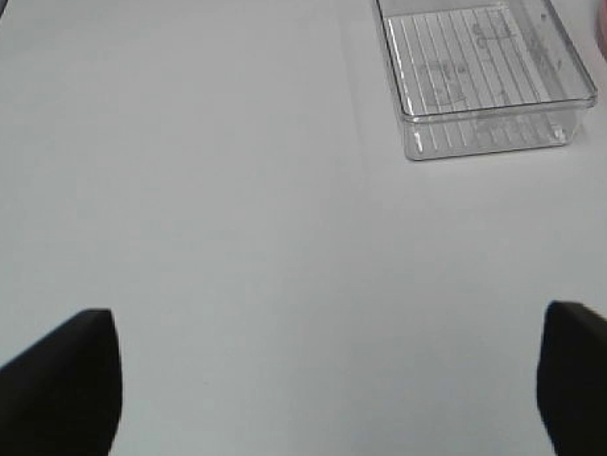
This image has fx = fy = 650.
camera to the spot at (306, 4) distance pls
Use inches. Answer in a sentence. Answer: The spot at (306, 4) sits about 23.3 inches away.
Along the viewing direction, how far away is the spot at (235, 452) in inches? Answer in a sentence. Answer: Its depth is about 14.1 inches.
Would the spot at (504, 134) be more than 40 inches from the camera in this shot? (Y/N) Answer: N
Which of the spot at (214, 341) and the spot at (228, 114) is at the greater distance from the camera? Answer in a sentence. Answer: My answer is the spot at (228, 114).
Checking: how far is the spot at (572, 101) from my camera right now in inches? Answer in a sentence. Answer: I'd estimate 17.1 inches.
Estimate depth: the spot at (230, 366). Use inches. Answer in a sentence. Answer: The depth is 15.2 inches.
